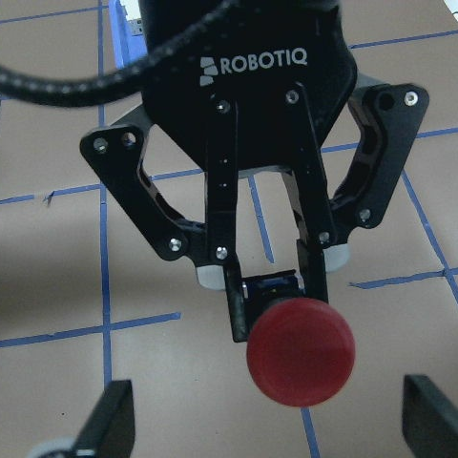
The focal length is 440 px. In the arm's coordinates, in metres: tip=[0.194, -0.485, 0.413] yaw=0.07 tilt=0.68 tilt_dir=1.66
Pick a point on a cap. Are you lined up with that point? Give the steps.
Cap: at (300, 351)
Going straight down, the gripper lands at: (265, 392)
Offset right in the image ≈ 0.013 m
Offset up in the image ≈ 0.011 m
Image right, in the arm's axes = (cos(yaw), sin(yaw)) = (cos(0.07), sin(0.07)) = (0.998, 0.070)
Image up, in the arm's axes = (-sin(yaw), cos(yaw)) = (-0.070, 0.998)
Move = offset right × image right + offset up × image up = 0.013 × (0.998, 0.070) + 0.011 × (-0.070, 0.998) = (0.012, 0.012) m
Goal = tip + move = (0.194, -0.485) + (0.012, 0.012) = (0.206, -0.473) m
Distance to move = √(0.012² + 0.012²) = 0.017 m
Lined up (within 0.02 m)? 0.017 < 0.02, so yes
